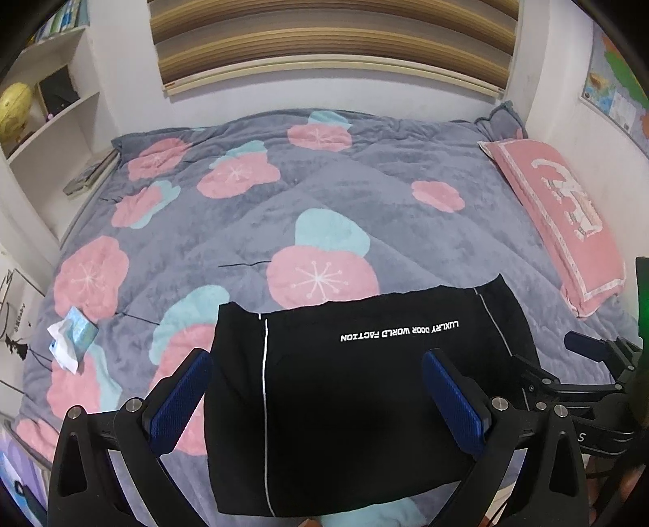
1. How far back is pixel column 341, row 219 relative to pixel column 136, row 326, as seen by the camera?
I'd say 16.7 cm.
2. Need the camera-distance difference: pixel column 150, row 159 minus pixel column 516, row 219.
Pixel column 150, row 159 is 16.3 cm farther back.
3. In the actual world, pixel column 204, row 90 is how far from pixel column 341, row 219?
Somewhere around 77.8 cm.
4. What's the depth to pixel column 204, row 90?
The camera is 69.3 cm from pixel column 204, row 90.
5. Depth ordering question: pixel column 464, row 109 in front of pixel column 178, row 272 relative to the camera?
no
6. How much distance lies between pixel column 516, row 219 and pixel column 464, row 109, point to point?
About 60.0 cm, straight-line.
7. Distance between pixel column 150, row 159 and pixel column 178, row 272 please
65.2 cm or so.
